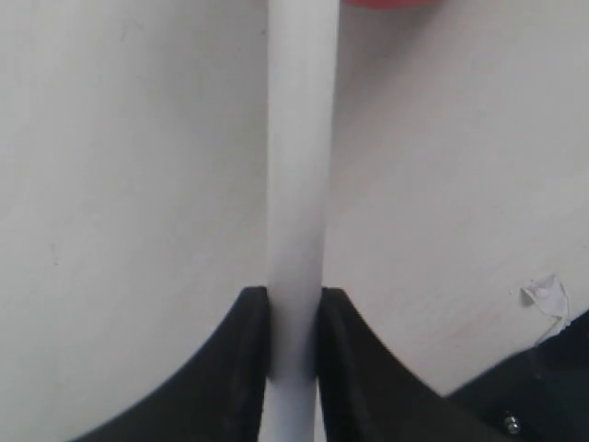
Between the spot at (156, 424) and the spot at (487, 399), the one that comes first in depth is the spot at (156, 424).
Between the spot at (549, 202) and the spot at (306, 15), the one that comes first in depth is the spot at (306, 15).
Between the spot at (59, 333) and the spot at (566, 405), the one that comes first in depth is the spot at (566, 405).
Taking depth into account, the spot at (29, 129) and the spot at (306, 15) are 27.2 cm apart.
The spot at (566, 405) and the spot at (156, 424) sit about 28.4 cm from each other.
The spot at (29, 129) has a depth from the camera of 29.4 cm.
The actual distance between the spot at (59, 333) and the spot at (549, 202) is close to 34.5 cm.
